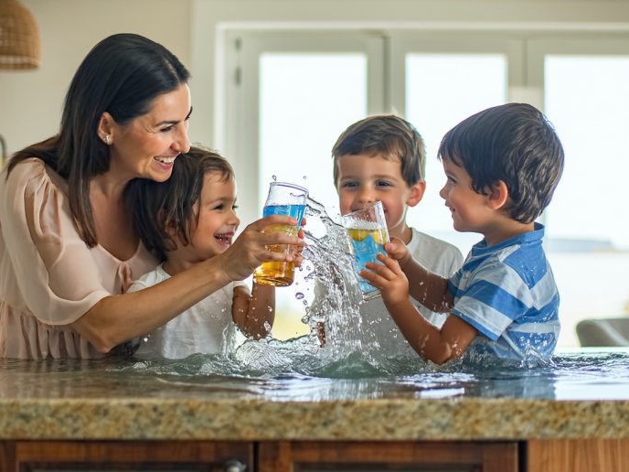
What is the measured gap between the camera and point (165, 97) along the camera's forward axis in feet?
5.75

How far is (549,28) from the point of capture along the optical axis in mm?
4791

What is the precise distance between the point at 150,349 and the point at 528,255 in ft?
2.50

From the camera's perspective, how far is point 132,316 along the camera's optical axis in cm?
152

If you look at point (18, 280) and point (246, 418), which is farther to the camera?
point (18, 280)

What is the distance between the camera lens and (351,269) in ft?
5.98

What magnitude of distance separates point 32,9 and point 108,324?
11.8 feet

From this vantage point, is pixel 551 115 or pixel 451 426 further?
pixel 551 115

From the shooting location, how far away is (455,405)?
1030 mm

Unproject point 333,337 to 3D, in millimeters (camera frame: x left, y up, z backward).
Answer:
(-38, -204, -1785)

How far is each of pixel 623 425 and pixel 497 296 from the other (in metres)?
0.47

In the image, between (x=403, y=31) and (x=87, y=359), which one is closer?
(x=87, y=359)

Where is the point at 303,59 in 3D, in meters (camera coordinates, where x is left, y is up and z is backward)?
(0.06, 0.97, -4.84)

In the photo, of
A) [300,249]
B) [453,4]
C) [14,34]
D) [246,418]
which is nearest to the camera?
[246,418]

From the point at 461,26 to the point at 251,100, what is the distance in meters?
1.19

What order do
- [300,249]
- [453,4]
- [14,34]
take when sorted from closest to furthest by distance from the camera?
1. [300,249]
2. [14,34]
3. [453,4]

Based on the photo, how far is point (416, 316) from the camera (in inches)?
59.5

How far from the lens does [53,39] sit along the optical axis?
15.3ft

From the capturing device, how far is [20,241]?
1.63 metres

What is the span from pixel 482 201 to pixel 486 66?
3.36m

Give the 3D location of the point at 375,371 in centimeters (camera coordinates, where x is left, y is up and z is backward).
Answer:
(-9, -21, -135)

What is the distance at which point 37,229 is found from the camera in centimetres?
161

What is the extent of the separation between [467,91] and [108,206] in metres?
3.37
